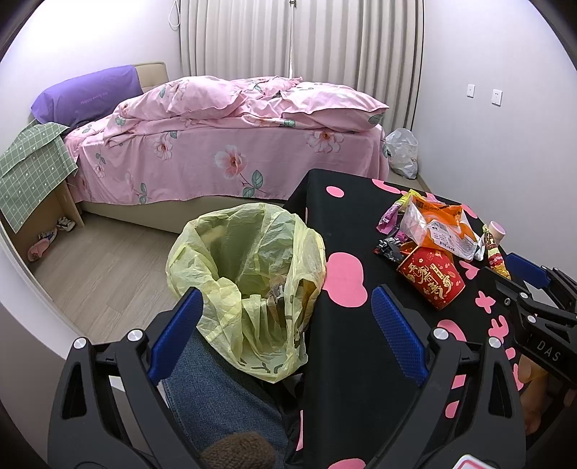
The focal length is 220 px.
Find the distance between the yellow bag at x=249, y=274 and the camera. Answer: 37 cm
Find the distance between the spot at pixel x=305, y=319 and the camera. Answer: 25 cm
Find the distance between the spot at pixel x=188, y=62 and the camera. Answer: 194 cm
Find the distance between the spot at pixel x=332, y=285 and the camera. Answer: 26 cm
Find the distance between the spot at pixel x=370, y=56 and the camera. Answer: 160 cm
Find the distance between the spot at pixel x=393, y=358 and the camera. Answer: 19 cm
